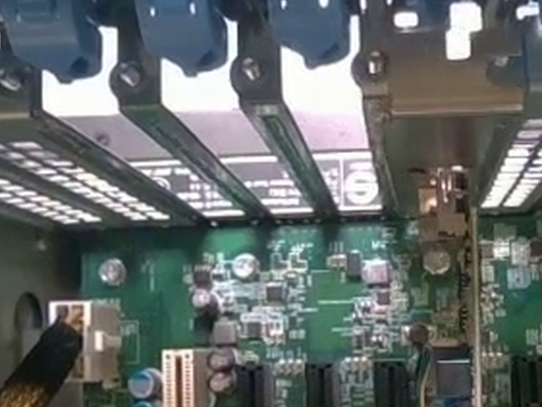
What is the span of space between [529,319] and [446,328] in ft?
0.083

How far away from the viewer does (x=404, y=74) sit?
0.126 m

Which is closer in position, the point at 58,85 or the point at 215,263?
the point at 58,85

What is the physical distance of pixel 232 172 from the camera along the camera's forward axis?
18.3cm

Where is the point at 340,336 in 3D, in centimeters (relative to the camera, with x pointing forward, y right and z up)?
(22.7, 2.1, -4.0)

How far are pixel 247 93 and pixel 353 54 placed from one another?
19 mm

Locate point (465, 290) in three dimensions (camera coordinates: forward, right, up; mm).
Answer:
(223, 59, -26)

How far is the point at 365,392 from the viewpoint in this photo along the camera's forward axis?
8.76 inches

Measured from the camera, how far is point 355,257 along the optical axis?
23.1 centimetres

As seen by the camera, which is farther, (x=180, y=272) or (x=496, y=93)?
(x=180, y=272)

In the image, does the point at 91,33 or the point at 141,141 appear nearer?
the point at 91,33

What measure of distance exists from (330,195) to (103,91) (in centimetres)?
8.6

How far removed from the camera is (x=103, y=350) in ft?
0.734

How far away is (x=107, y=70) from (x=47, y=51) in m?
0.011

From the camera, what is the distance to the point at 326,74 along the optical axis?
0.130m

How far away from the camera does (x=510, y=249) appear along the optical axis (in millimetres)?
224

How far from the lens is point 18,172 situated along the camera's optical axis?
17.4 centimetres
